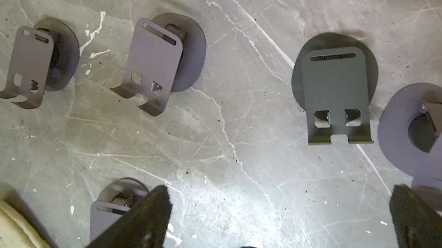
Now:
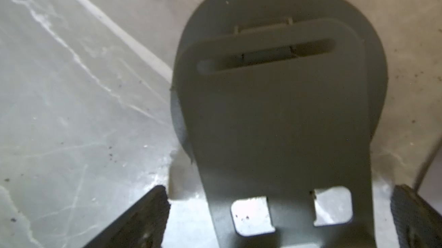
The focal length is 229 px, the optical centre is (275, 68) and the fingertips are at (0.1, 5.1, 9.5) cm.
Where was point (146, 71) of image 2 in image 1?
[284, 63]
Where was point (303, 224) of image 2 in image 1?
[341, 125]
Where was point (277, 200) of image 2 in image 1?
[332, 114]
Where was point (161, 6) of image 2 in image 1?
[294, 40]
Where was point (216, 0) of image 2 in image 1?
[314, 39]
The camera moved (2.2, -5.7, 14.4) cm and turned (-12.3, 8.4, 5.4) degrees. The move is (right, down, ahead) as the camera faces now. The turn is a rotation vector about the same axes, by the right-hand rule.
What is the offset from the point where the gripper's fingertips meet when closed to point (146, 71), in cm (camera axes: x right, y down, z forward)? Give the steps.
Match in image 1: (284, 63)
Lens distortion: small
With the camera's turn undone = (284, 63) rotated by (12.3, -8.4, -5.4) degrees = (247, 13)
Disparity in x = 247 - 146 = 101 px
Pixels from centre = 247 - 275 = -28 px
Depth = (focal length * move right - pixels from centre * move ahead) / disparity = (229 * 2.2 - (-28) * 14.4) / 101 = (503.8 - (-403.2)) / 101 = 907 / 101 = 9.0 cm
Right of the camera = (x - centre x) * depth / focal length = (146 - 275) * 9.0 / 229 = -5.1 cm
Down from the camera = (y - centre y) * depth / focal length = (71 - 68) * 9.0 / 229 = 0.1 cm
From the fingertips = (right, down, depth) - fingertips = (-5.1, 0.1, 9.0) - (0.1, 5.1, 9.5) = (-5.2, -5.0, -0.5) cm
Between the fingers? no
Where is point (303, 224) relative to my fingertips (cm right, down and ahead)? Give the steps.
Match in image 1: (341, 125)
Lens distortion: small
With the camera's turn undone = (341, 125) rotated by (12.3, -8.4, -5.4) degrees = (307, 69)
Disparity in y = 69 - 224 = -155 px
Pixels from centre = 69 - 68 = 1 px
Depth = (focal length * move down - pixels from centre * move ahead) / disparity = (229 * (-5.7) - 1 * 14.4) / (-155) = (-1305.3 - 14.4) / (-155) = -1319.7 / (-155) = 8.5 cm
Right of the camera ≈ 1.0 cm
Down from the camera ≈ 5.4 cm
From the fingertips = (right, down, depth) - fingertips = (1.0, 5.4, 8.5) - (0.1, 5.1, 9.5) = (0.9, 0.3, -1.0) cm
Between the fingers? yes
